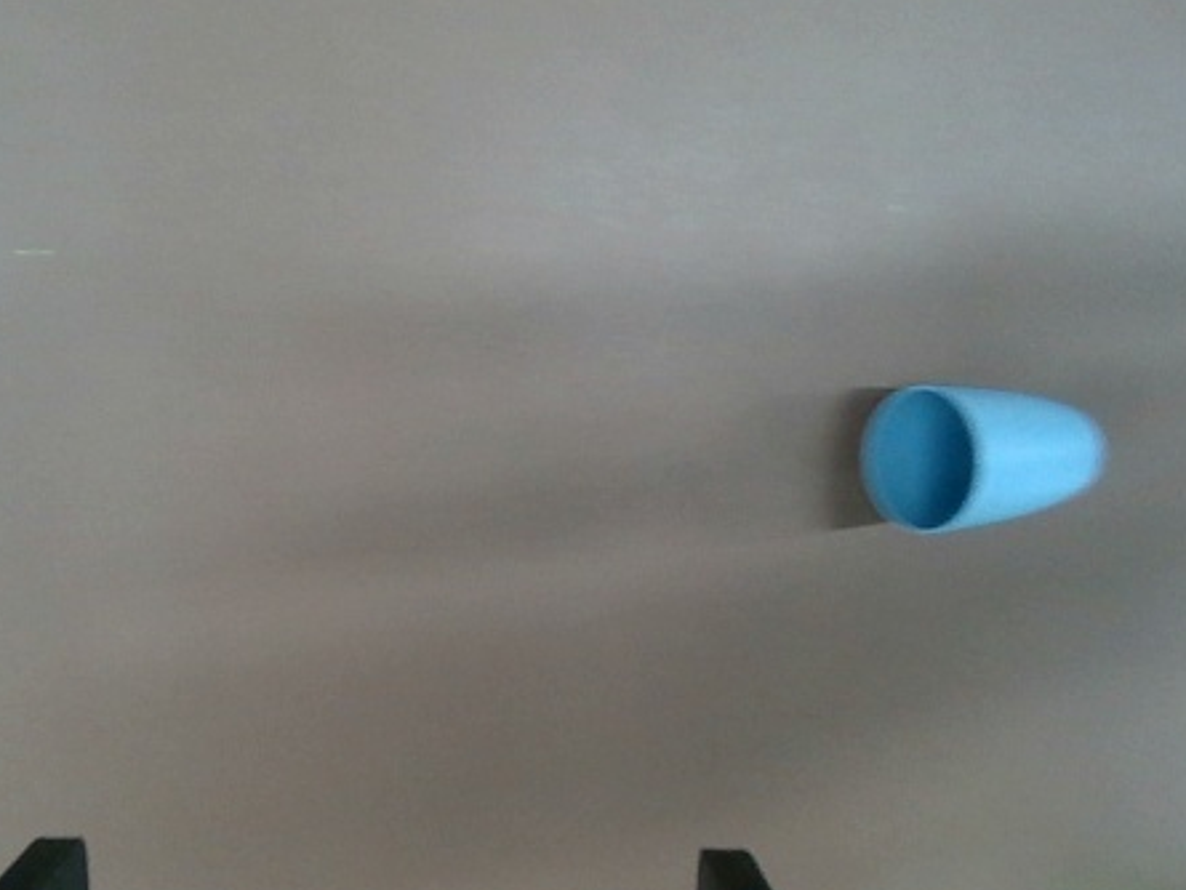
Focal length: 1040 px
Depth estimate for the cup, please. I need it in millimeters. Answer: About 577 mm.
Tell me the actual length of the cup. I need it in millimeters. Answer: About 133 mm.
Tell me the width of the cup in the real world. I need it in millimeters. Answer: About 70 mm.
